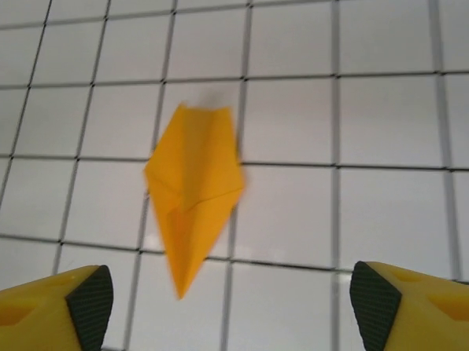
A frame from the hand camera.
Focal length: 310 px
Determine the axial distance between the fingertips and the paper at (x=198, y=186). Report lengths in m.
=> around 0.219 m
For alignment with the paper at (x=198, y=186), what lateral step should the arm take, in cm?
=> left 3.1 cm
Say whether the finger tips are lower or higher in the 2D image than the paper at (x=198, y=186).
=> lower
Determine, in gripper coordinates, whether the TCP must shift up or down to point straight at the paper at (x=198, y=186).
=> down
